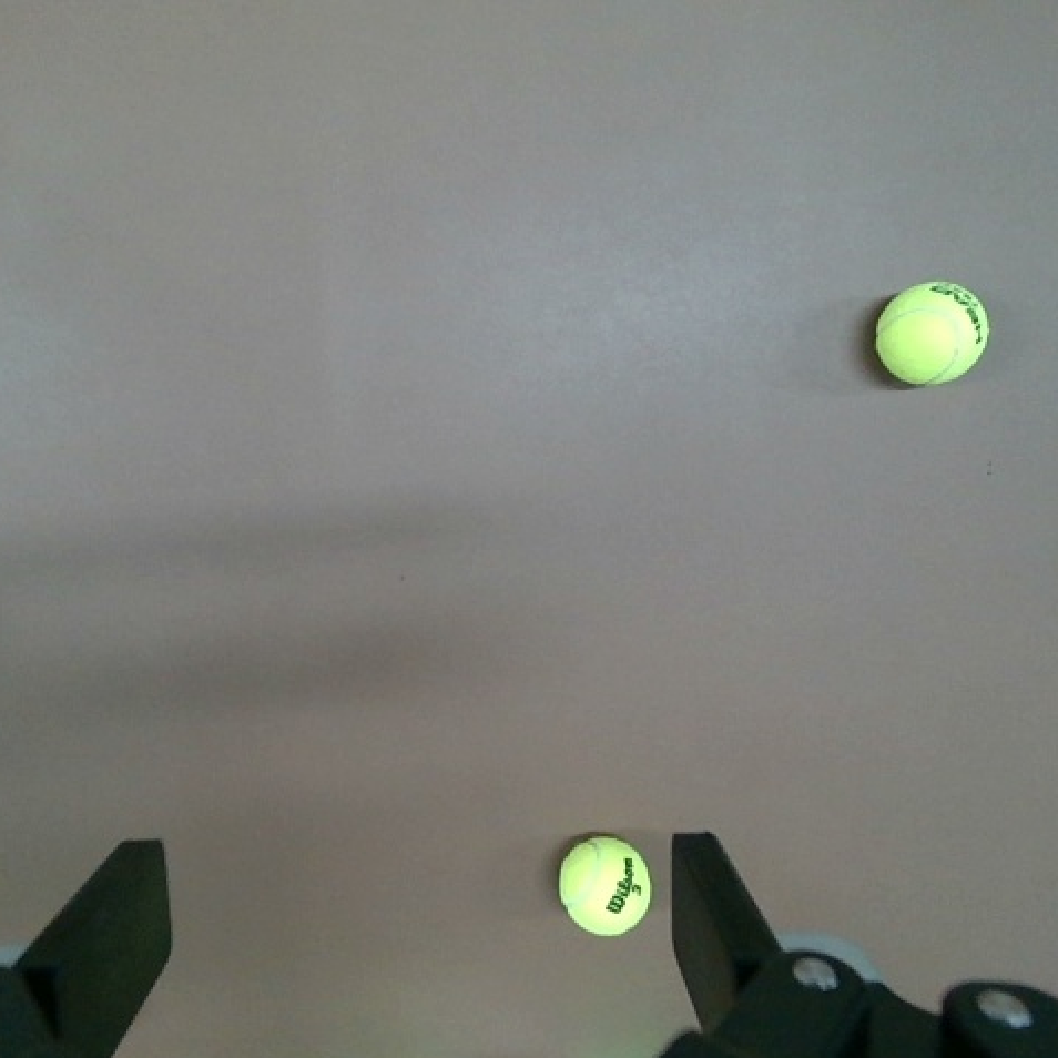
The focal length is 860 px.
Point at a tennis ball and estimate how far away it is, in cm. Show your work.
Pixel: (932, 331)
Endpoints: (932, 282), (932, 384)
Apparent size = 384 - 282 = 102 px
Physical size ≈ 6.5 cm
Distance = focal length × physical size / apparent size = 860 × 6.5 / 102 = 54.8 cm
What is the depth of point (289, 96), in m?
0.580
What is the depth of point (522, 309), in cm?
59.9
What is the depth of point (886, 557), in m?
0.620
